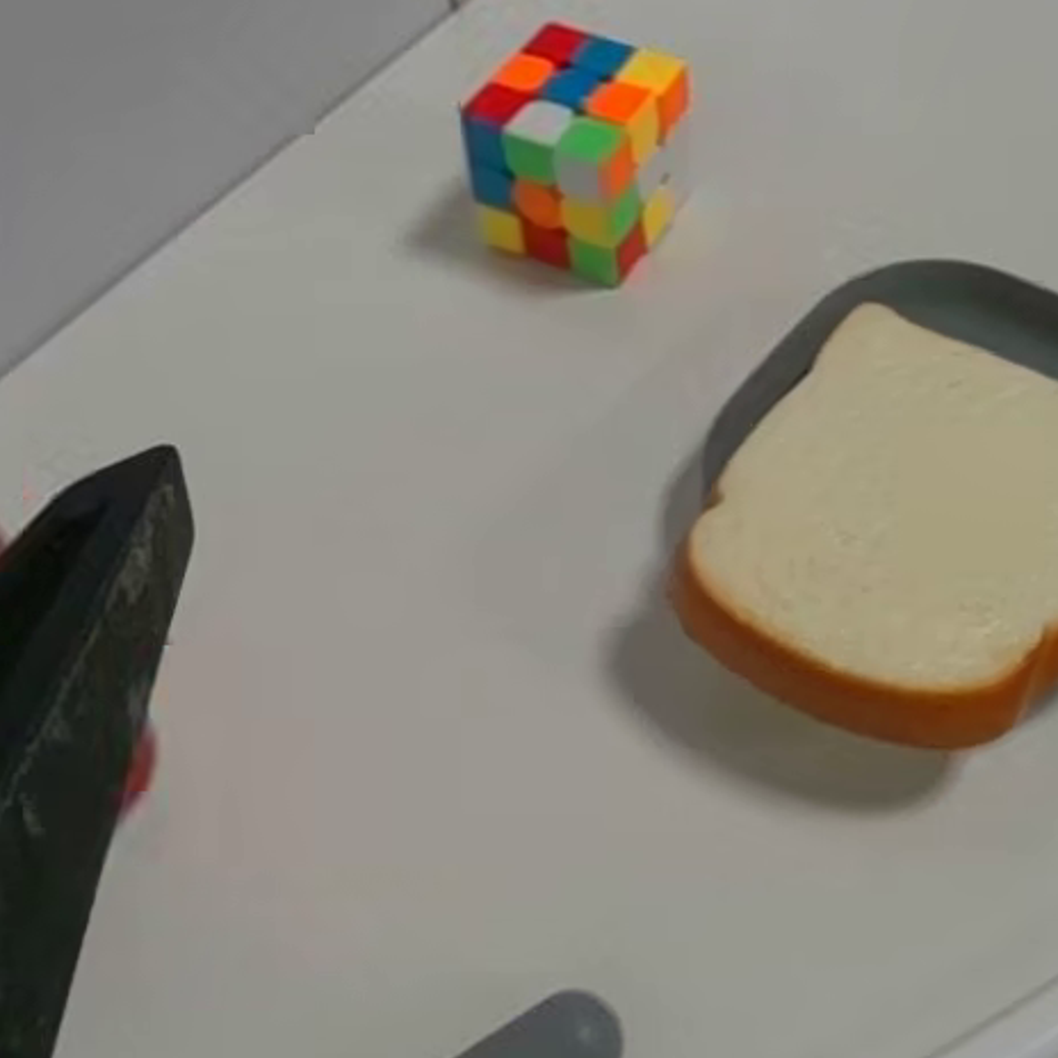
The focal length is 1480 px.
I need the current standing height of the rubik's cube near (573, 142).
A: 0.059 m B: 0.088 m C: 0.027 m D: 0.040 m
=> A
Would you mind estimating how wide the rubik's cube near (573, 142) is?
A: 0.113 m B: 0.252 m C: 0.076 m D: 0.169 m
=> C
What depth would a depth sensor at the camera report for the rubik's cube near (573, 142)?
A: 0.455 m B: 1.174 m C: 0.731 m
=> A
